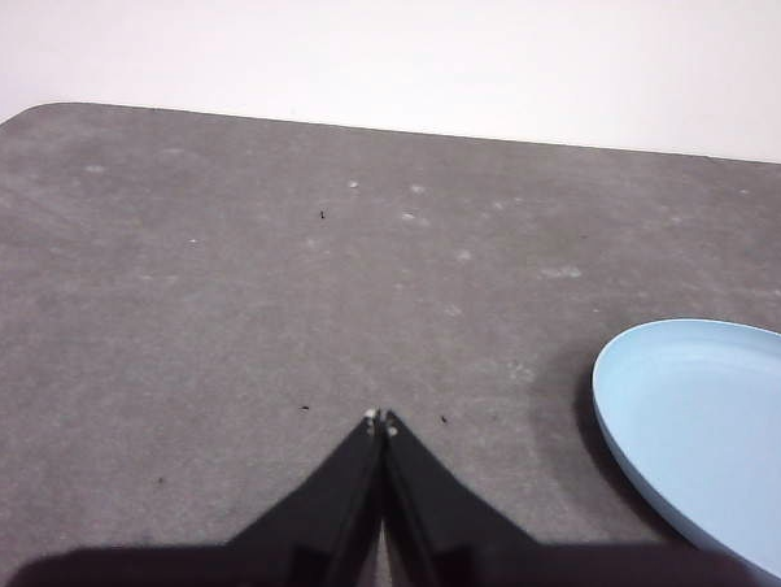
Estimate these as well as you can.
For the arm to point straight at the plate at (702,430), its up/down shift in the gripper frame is 0.10 m down.
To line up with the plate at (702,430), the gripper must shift right.
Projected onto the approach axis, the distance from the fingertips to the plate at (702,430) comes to 0.16 m.
